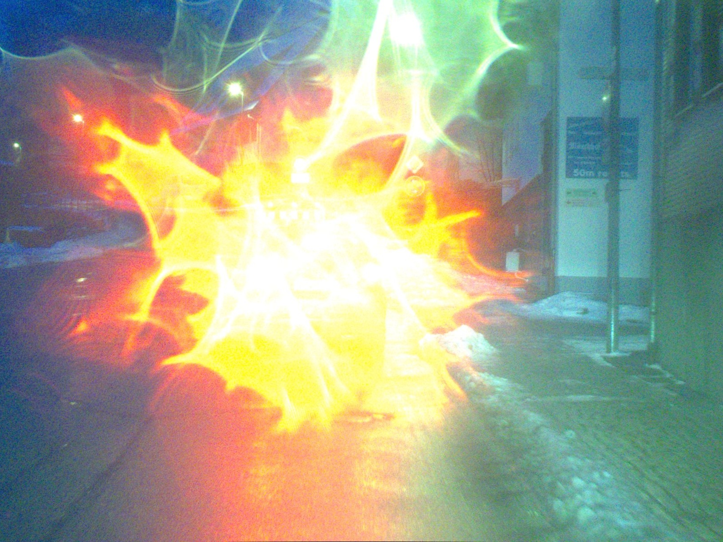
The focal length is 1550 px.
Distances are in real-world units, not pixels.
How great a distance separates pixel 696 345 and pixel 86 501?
7102 millimetres

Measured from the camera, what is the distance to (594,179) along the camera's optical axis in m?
26.4

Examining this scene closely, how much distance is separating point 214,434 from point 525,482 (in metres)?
3.27

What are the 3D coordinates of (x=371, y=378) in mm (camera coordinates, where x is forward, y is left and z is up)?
(17162, -111, -1181)

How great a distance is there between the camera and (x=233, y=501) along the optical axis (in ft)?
30.4

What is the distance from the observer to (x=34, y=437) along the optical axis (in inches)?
457

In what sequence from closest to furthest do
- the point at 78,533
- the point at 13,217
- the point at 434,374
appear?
the point at 78,533, the point at 434,374, the point at 13,217

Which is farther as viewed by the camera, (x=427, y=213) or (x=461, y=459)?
(x=427, y=213)

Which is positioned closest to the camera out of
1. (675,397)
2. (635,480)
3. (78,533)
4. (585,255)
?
(78,533)

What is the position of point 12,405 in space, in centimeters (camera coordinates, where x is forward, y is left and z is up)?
(1390, 314, -120)

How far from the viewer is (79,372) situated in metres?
16.4

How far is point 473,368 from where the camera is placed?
55.0ft

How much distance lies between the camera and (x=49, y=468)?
10428 mm

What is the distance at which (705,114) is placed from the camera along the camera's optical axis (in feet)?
46.1

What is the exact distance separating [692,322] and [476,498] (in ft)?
20.0

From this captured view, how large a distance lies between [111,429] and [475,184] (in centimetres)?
3123

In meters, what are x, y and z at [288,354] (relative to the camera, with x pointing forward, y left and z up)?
(17.49, 0.82, -0.94)

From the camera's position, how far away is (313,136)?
179 feet

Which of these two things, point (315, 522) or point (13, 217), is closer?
point (315, 522)

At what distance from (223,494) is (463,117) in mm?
43506

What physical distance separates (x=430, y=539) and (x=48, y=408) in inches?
234

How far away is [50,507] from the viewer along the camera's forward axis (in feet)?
28.8

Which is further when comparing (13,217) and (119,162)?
(13,217)
